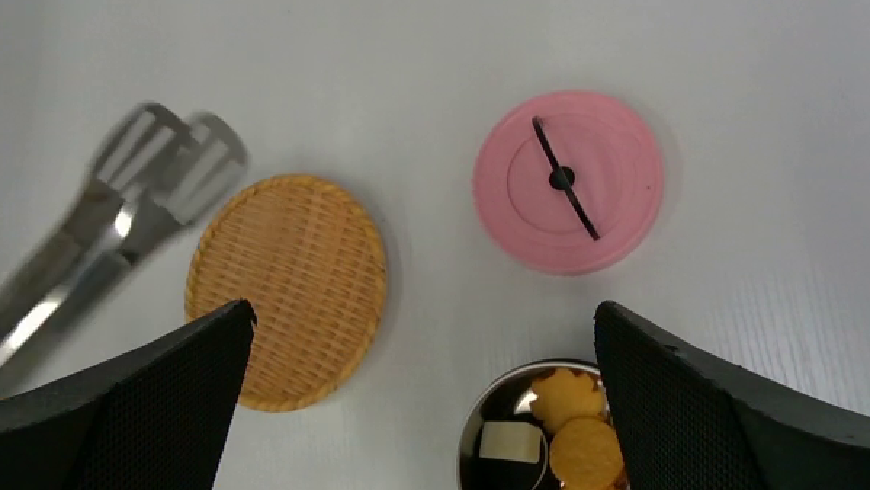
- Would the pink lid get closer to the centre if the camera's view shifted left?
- no
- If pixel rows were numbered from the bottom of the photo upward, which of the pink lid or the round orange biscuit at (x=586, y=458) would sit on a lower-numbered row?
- the round orange biscuit
